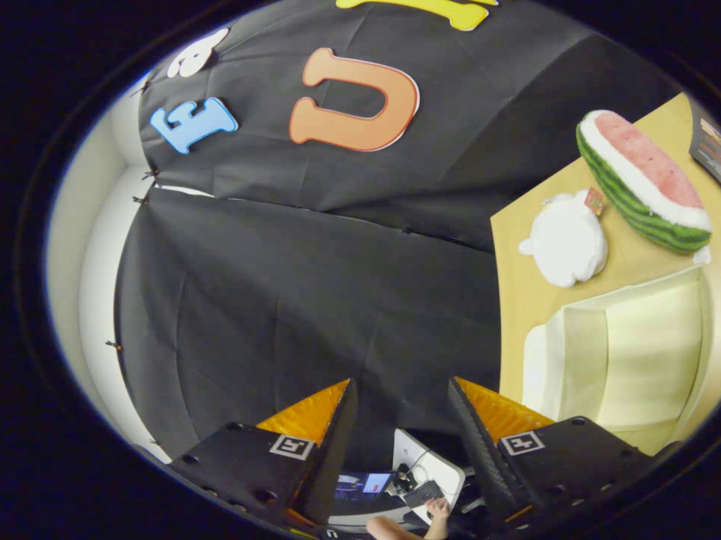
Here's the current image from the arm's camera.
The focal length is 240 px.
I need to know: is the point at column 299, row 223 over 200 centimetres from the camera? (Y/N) N
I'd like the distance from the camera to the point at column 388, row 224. 85.8 centimetres
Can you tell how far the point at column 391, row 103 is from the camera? 41.9 centimetres
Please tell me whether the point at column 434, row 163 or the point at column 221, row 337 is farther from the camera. the point at column 221, row 337
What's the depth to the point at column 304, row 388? 73.7 centimetres
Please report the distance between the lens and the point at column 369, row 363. 76.4 centimetres
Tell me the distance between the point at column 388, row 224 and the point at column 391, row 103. 50.5 centimetres
